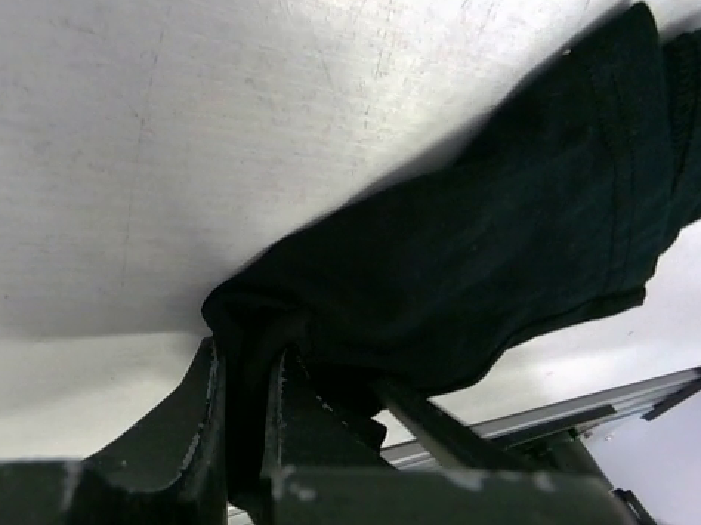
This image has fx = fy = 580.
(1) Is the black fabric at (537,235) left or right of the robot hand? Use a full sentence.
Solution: With respect to the fingers, the black fabric is located on the right.
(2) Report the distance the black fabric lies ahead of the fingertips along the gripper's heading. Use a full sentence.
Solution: Looking down the gripper's axis, the fingertips are behind the black fabric by 3.1 cm.
